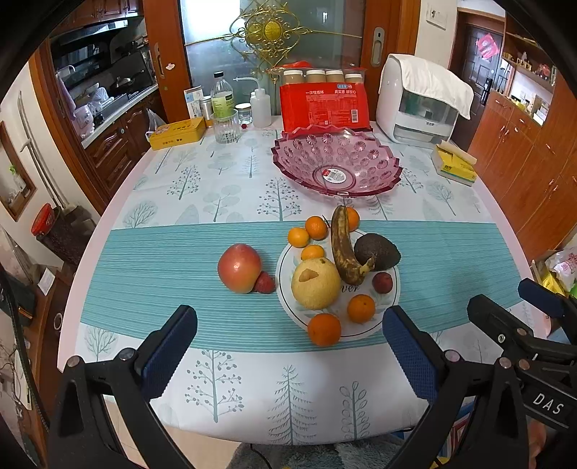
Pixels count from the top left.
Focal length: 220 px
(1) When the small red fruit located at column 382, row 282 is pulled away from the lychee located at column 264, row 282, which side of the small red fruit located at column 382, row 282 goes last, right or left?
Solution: left
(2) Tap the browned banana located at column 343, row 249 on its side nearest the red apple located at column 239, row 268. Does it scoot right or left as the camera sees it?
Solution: right
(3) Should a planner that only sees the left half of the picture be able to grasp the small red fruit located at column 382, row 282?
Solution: no
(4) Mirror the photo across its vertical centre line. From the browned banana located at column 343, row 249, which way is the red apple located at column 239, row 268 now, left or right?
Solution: right
